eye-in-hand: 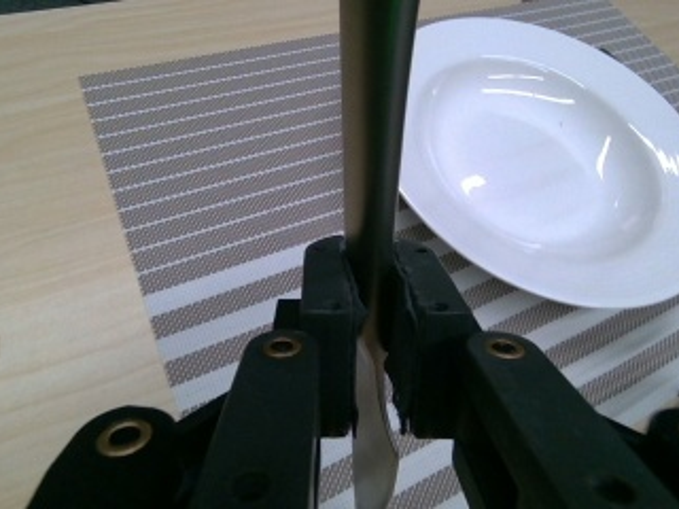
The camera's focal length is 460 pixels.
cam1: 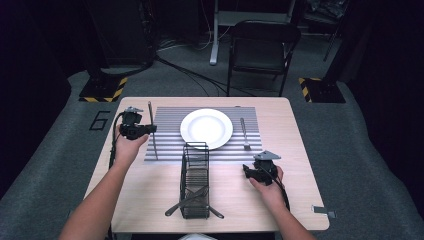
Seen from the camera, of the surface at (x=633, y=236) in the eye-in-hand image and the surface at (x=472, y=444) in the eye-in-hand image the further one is the surface at (x=633, y=236) in the eye-in-hand image.
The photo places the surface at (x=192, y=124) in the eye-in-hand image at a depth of 0.268 m.
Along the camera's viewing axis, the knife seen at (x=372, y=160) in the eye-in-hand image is 0.075 m out.
